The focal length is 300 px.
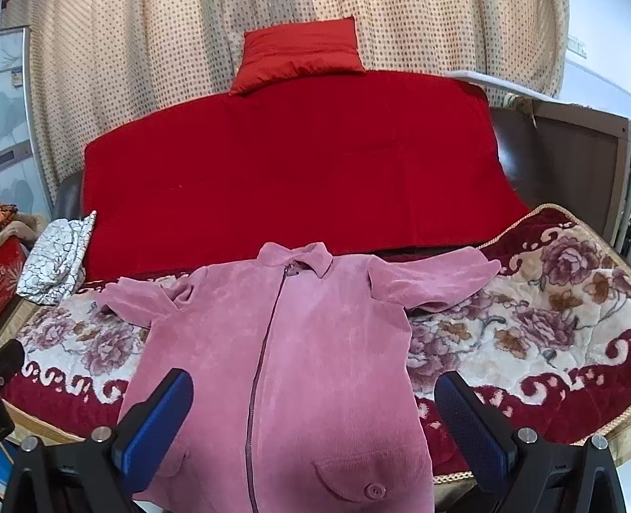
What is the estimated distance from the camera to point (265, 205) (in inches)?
31.99

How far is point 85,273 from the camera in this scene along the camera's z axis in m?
0.851

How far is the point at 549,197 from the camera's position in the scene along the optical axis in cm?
81.0

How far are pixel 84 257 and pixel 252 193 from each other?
696mm

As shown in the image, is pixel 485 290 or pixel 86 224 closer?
pixel 485 290

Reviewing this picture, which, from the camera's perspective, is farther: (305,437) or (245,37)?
(245,37)

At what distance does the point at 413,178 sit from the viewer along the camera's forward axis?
0.772 meters

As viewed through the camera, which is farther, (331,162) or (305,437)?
(331,162)

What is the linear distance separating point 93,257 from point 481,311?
1.159m

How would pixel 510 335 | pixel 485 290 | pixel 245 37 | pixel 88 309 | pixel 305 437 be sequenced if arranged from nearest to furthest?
pixel 305 437 < pixel 510 335 < pixel 485 290 < pixel 88 309 < pixel 245 37

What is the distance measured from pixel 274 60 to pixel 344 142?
0.395m

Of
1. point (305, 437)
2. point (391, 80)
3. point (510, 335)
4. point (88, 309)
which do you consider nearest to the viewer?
point (305, 437)

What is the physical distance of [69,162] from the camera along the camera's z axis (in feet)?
3.521

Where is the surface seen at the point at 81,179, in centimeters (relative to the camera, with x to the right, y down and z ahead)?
(-107.9, -39.2, 103.8)

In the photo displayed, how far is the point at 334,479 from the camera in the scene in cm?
23.7

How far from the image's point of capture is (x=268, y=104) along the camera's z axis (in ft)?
2.714

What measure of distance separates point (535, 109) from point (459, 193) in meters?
0.625

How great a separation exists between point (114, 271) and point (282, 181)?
0.633 meters

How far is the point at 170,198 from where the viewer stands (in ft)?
2.783

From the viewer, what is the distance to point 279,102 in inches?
32.36

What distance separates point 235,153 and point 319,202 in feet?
0.996

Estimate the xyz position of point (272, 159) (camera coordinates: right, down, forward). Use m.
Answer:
(-0.121, -0.280, 0.819)

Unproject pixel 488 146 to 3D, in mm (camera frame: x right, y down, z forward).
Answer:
(569, -378, 820)
